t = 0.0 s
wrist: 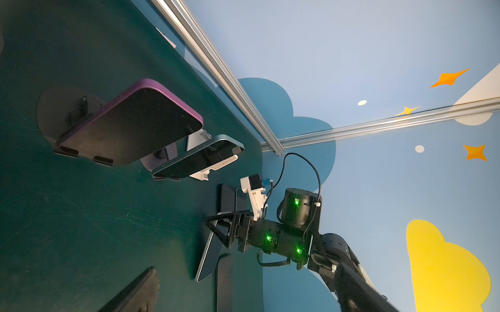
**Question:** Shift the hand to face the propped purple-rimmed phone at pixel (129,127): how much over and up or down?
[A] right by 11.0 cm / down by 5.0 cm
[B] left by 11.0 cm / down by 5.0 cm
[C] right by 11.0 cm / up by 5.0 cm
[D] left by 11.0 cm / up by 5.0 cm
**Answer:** D

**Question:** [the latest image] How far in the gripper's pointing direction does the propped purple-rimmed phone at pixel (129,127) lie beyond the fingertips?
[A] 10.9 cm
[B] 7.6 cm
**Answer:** A

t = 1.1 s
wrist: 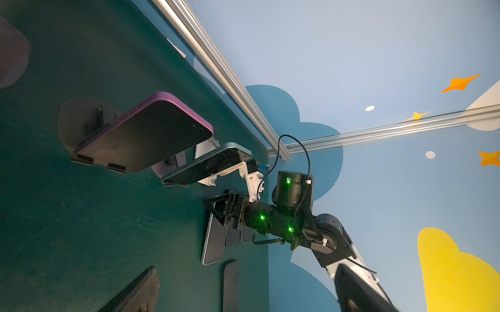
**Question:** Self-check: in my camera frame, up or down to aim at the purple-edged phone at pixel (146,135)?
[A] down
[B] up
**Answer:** B

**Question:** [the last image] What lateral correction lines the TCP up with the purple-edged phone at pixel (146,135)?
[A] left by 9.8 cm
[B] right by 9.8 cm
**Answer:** A

